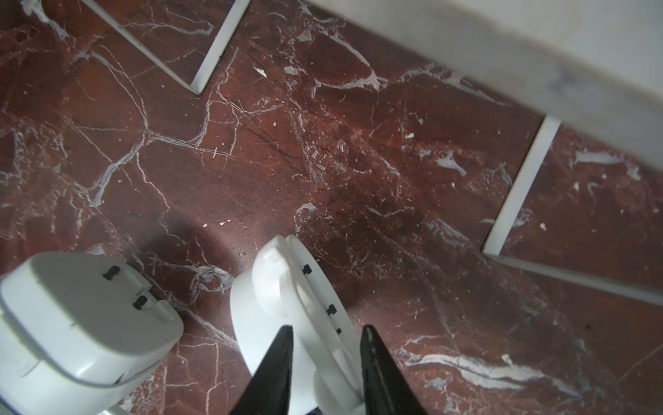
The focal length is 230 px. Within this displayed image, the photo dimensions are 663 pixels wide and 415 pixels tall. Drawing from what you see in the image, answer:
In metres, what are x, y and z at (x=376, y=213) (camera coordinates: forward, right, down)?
(0.195, 0.042, 0.007)

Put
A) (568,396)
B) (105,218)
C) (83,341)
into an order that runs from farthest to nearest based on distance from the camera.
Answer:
(105,218) > (568,396) > (83,341)

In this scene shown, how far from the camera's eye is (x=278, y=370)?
0.070 metres

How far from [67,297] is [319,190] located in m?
0.164

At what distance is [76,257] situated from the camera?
0.508 ft

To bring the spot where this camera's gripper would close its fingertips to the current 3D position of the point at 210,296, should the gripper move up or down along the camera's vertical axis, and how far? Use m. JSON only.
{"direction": "down", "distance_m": 0.023}

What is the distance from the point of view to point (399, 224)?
193mm

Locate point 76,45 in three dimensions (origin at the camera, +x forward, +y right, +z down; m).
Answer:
(0.226, -0.242, -0.144)

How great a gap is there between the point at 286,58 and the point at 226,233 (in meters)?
0.155

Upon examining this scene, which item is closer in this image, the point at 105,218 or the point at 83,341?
the point at 83,341

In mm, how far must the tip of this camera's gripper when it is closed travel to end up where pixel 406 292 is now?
115

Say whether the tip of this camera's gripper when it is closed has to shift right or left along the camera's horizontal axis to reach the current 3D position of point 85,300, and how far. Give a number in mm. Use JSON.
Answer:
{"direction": "left", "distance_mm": 138}

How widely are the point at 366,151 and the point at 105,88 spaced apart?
25.3 centimetres

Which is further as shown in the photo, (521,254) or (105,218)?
(105,218)

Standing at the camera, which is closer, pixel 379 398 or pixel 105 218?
pixel 379 398

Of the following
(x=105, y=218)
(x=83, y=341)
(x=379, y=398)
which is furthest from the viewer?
(x=105, y=218)

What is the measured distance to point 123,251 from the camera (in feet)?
0.684

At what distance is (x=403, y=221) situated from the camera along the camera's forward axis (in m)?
0.193

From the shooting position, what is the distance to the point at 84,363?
116 mm

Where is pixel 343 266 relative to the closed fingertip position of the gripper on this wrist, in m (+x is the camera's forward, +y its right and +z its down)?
(0.099, 0.014, -0.003)

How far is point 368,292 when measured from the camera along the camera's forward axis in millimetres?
191

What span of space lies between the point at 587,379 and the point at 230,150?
33.0cm

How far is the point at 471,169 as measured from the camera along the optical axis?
0.192 metres

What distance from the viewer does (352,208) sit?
197mm

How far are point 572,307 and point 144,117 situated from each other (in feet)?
1.281

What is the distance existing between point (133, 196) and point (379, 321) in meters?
0.239

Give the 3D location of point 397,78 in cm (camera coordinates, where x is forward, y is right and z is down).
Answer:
(20.2, 6.3, -10.2)
